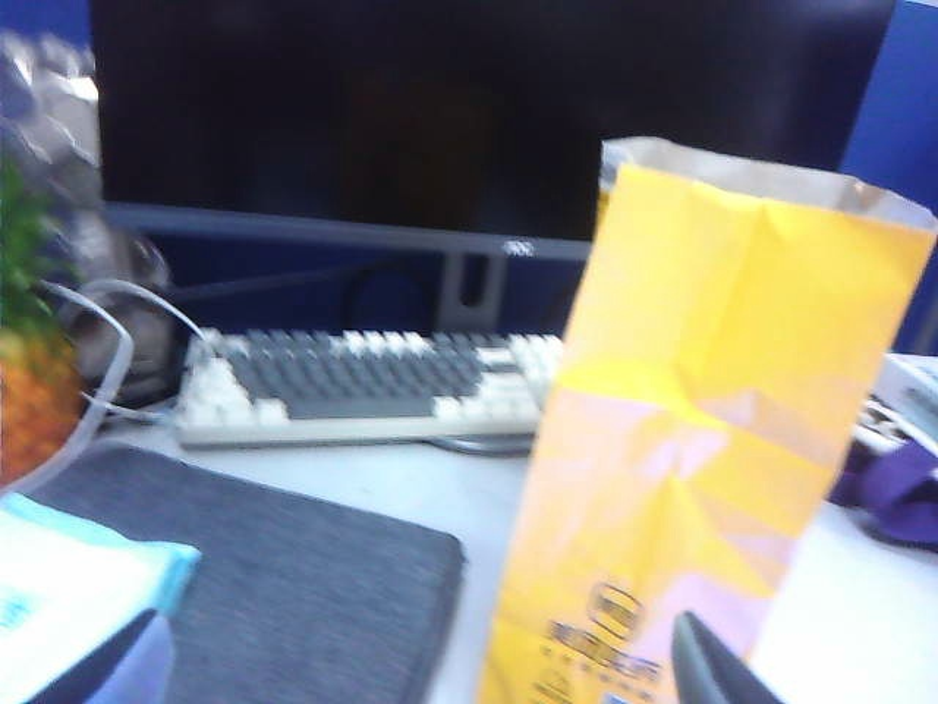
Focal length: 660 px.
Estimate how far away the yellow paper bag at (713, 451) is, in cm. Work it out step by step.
True size ≈ 9.5 cm
Endpoints: (544, 410), (833, 481)
Size in pixels = √((833 − 544)² + (481 − 410)²) = 298 px
Depth = focal length × true size / size in pixels = 660 × 9.5 / 298 = 21.0 cm
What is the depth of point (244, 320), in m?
0.642
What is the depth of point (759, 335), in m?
0.212
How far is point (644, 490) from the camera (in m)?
0.238
